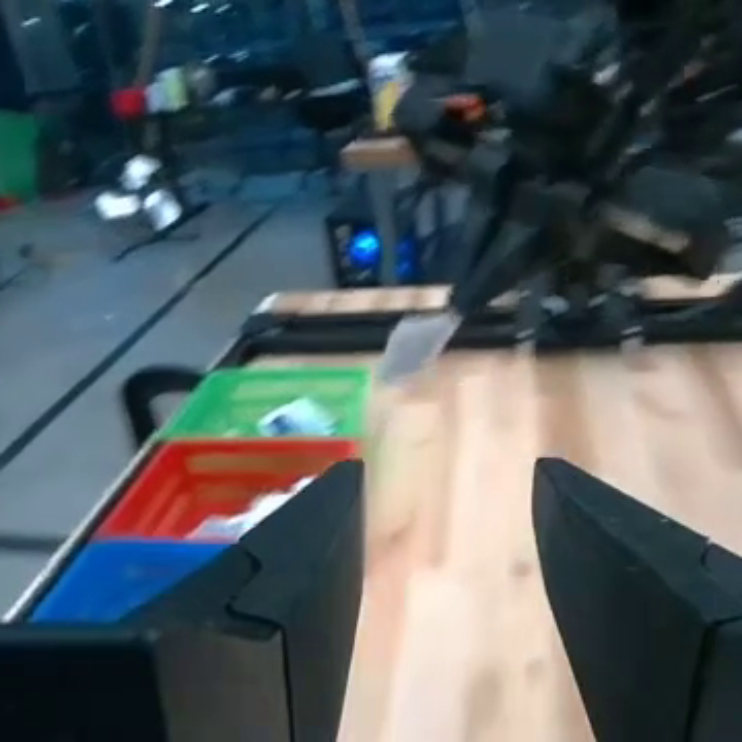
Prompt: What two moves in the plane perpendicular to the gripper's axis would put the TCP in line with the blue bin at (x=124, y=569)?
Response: 0.181 meters to the left / 0.205 meters down

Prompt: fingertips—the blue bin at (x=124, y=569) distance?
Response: ~0.377 meters

